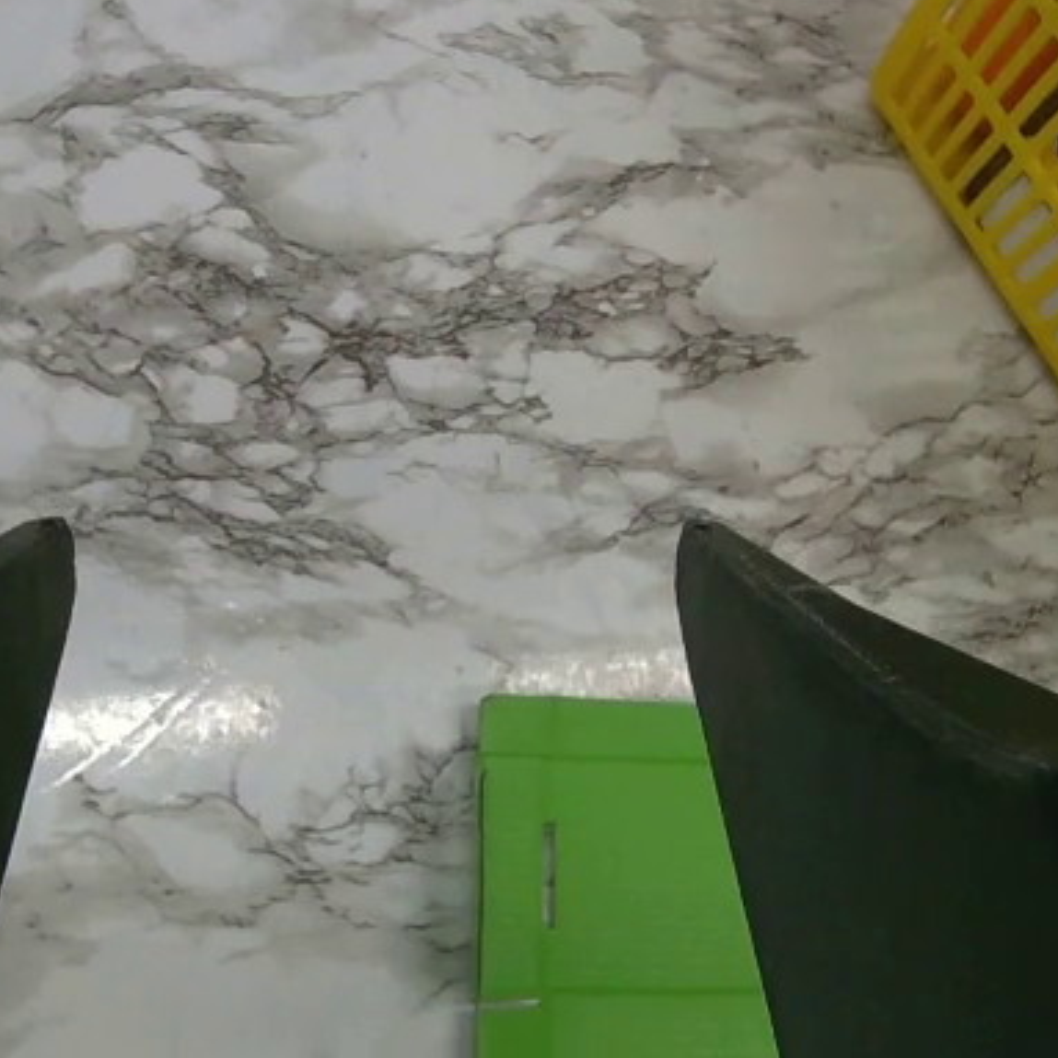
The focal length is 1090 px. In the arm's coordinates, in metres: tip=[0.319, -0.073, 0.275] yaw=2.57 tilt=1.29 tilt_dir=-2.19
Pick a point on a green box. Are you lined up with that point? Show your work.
Green box: at (614, 951)
Where the gripper would land if it went straight down: (283, 750)
Offset right in the image ≈ 0.117 m
Offset up in the image ≈ -0.065 m
Image right, in the arm's axes = (cos(yaw), sin(yaw)) = (cos(2.57), sin(2.57)) = (-0.841, 0.541)
Image up, in the arm's axes = (-sin(yaw), cos(yaw)) = (-0.541, -0.841)
Move = offset right * image right + offset up * image up = 0.117 * (-0.841, 0.541) + (-0.065) * (-0.541, -0.841) = (-0.063, 0.118) m
Goal = tip + move = (0.319, -0.073) + (-0.063, 0.118) = (0.256, 0.045) m
Length of the move = sqrt((-0.063)^2 + 0.118^2) = 0.134 m
Lined up (within 0.02 m)? 0.134 >= 0.02, so no
